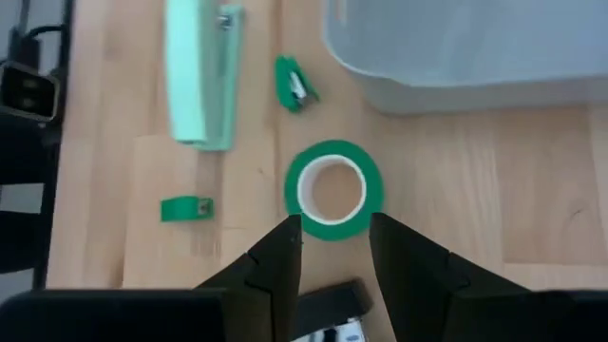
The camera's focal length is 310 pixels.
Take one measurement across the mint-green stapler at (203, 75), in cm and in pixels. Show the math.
Actual size ~ 5.3 cm
Endpoints: (166, 75), (237, 75)
Size in the image = 237 - 166 = 71 px
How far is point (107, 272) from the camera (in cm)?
25.9
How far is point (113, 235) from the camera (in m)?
0.26
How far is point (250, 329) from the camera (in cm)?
4.4
